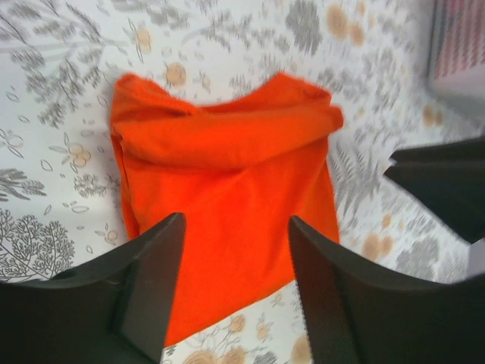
**Question:** how far left or right do the fingers have to go to be in line with the orange cloth at [239, 164]
Give it in centimeters. Use a full sentence.
**Answer:** The horizontal offset in the image from the tool tip to the orange cloth at [239, 164] is 0.4 cm to the right.

**Question:** In the direction the gripper is pointing, how far off is the orange cloth at [239, 164], in centimeters? Use a full sentence.
**Answer:** Along the gripper's pointing direction, the orange cloth at [239, 164] lies ahead of the fingertips by 9.0 cm.

